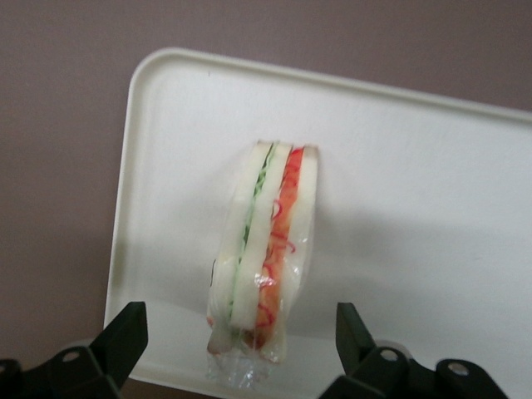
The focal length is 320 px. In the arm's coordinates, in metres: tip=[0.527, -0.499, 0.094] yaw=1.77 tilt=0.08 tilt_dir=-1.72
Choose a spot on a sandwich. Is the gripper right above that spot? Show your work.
Sandwich: at (265, 248)
Spot straight below the gripper: (247, 297)
Gap right in the picture ≈ 0.009 m
Gap up in the picture ≈ 0.025 m
Picture right, in the arm's axes = (cos(yaw), sin(yaw)) = (cos(1.77), sin(1.77)) = (-0.198, 0.980)
Picture up, in the arm's axes = (-sin(yaw), cos(yaw)) = (-0.980, -0.198)
Move = gap right × picture right + gap up × picture up = 0.009 × (-0.198, 0.980) + 0.025 × (-0.980, -0.198) = (-0.026, 0.004) m
Goal = tip + move = (0.527, -0.499) + (-0.026, 0.004) = (0.501, -0.495) m
Distance to move = √((-0.026)² + 0.004²) = 0.026 m
Lined up (within 0.02 m)? 0.026 ≥ 0.02, so no
